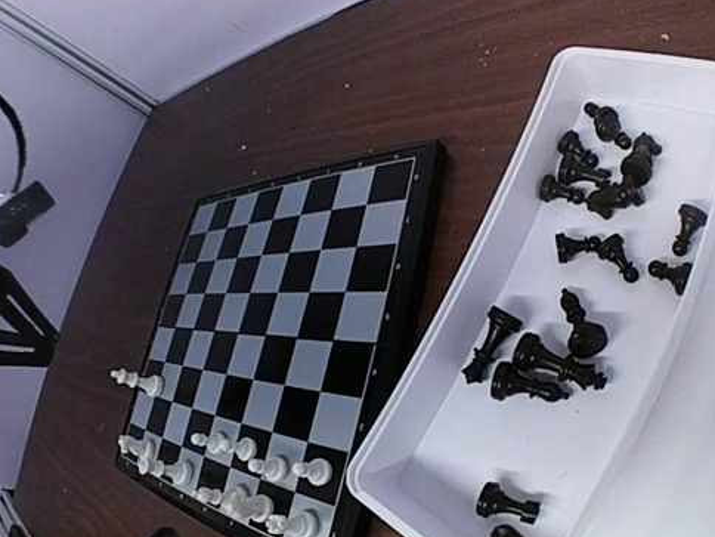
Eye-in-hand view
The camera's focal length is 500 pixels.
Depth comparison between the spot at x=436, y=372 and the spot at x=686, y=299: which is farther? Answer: The spot at x=436, y=372.
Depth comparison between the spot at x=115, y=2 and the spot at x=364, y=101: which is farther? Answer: The spot at x=115, y=2.
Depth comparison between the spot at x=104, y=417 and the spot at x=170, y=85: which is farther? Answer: The spot at x=170, y=85.
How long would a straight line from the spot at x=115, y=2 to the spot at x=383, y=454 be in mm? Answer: 705 mm.
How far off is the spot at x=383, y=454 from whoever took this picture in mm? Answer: 239 mm.
